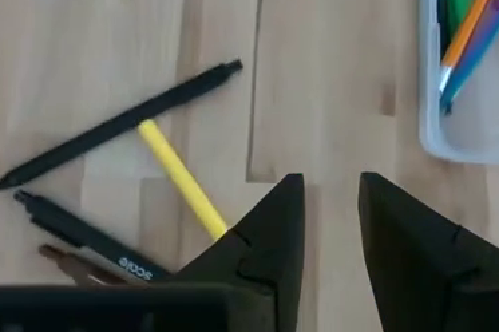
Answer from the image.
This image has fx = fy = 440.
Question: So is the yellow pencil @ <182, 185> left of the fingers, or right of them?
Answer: left

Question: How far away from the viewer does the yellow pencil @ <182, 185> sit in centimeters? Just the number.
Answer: 23.2

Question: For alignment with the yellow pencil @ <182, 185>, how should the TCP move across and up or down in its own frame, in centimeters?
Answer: 7.3 to the left, 5.7 down

